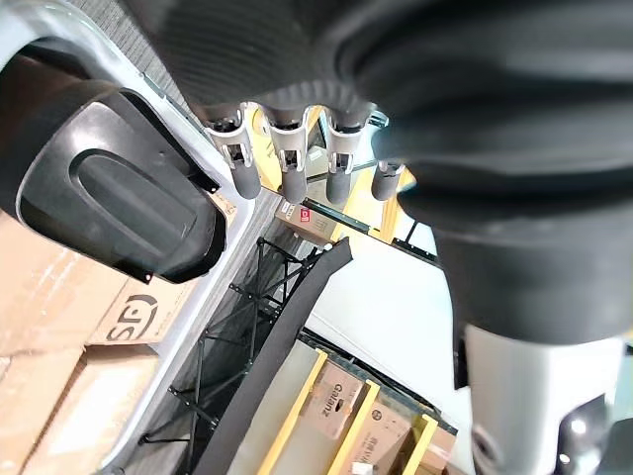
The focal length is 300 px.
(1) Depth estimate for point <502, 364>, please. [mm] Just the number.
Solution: 99
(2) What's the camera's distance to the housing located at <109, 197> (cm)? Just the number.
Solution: 24.8
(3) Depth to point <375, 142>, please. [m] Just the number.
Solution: 0.078
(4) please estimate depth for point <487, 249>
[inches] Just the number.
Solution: 3.1
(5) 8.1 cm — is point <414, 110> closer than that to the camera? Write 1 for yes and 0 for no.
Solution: 1
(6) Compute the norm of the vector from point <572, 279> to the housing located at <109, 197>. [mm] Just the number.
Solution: 301
